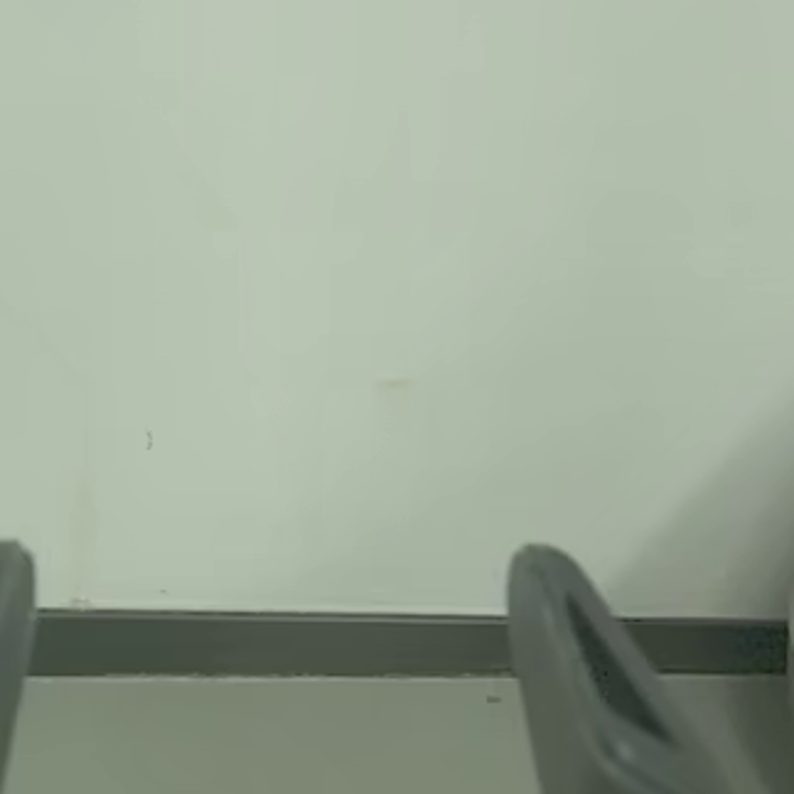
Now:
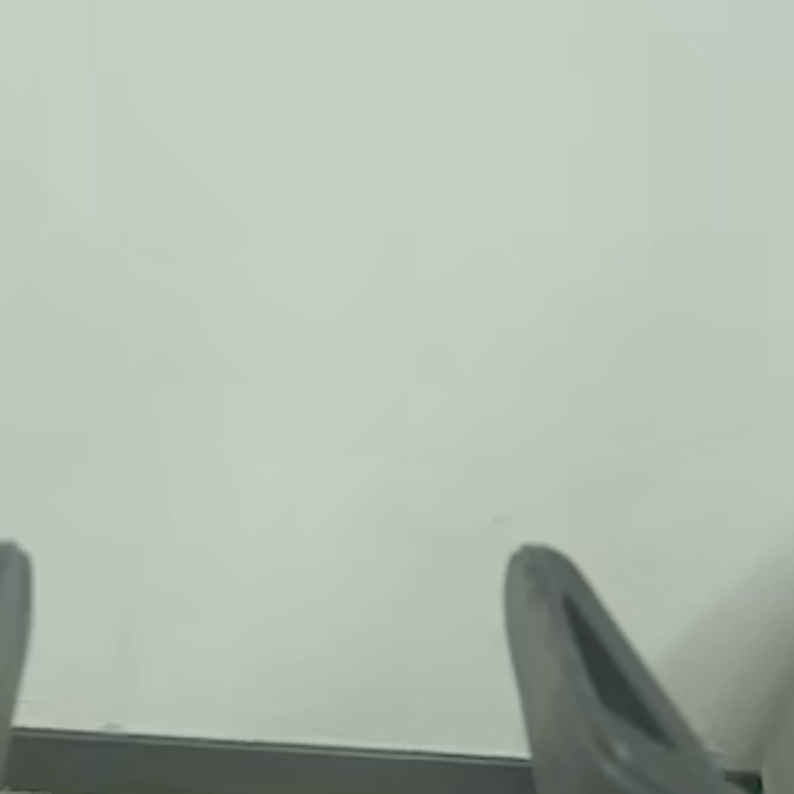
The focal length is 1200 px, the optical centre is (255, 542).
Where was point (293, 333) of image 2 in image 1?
[250, 141]
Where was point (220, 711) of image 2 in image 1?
[193, 581]
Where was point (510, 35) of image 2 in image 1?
out of view
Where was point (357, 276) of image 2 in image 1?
[322, 68]
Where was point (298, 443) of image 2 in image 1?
[263, 275]
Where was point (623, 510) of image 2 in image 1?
[636, 338]
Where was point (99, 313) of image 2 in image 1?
[18, 126]
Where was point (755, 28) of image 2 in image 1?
out of view
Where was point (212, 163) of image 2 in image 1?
out of view
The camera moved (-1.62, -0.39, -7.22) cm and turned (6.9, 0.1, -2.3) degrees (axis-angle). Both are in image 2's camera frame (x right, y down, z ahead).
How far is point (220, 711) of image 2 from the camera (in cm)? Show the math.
Match in image 1: (193, 581)
Lens distortion: small
With the camera's turn undone = (193, 581) rotated by (-6.9, -0.1, 2.3) degrees = (186, 724)
Shift in x = 186 - 220 = -34 px
Pixels from centre = 186 - 255 = -69 px
Depth = (focal length * move right - pixels from centre * move ahead) / shift = (1200 * (-1.62) - (-69) * (-7.22)) / (-34) = (-1944 - 498.18) / (-34) = -2442.18 / (-34) = 71.8 cm
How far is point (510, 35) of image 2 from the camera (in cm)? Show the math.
Match in image 1: out of view, so can't triangulate
Depth by eye ≈ 51.2 cm
